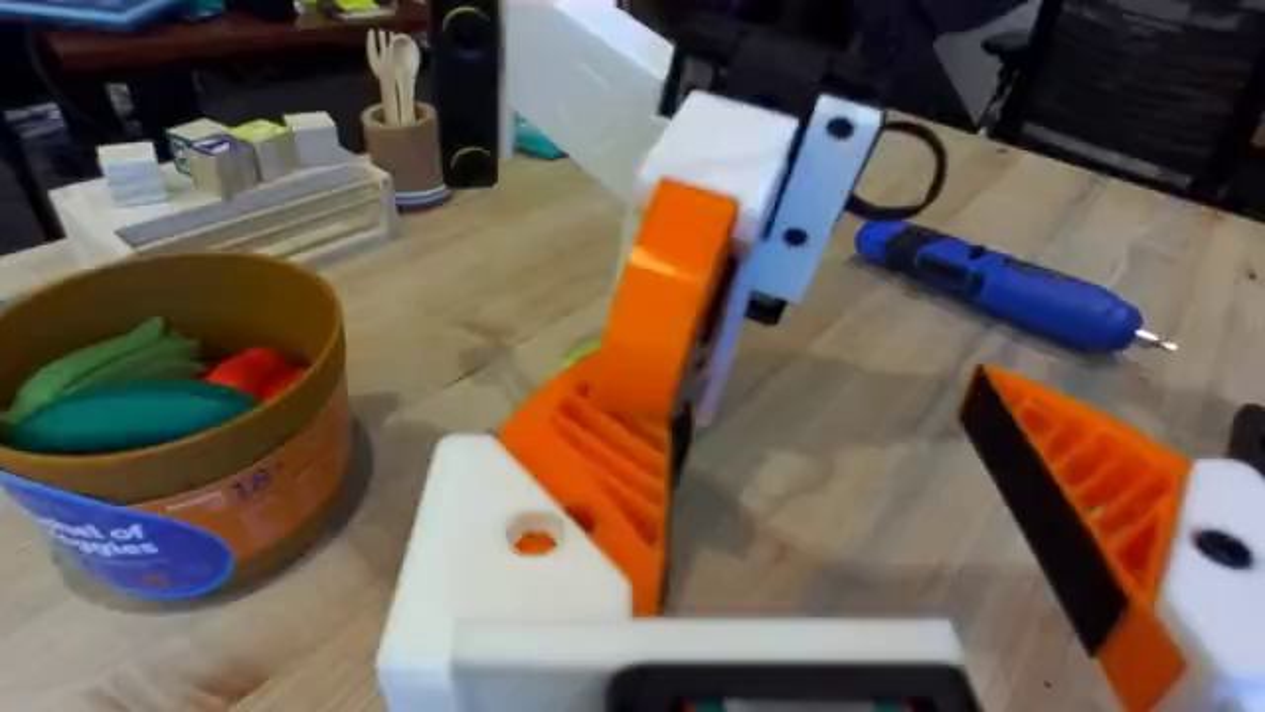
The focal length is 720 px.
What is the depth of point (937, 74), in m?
1.863
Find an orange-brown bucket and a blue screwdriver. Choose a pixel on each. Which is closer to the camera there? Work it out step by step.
Orange-brown bucket: at (186, 515), depth ~ 26.4 cm
Blue screwdriver: at (1030, 295), depth ~ 50.9 cm
Depths: 26.4 < 50.9
Closer to the camera: orange-brown bucket
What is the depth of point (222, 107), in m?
2.892
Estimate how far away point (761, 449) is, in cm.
41.0
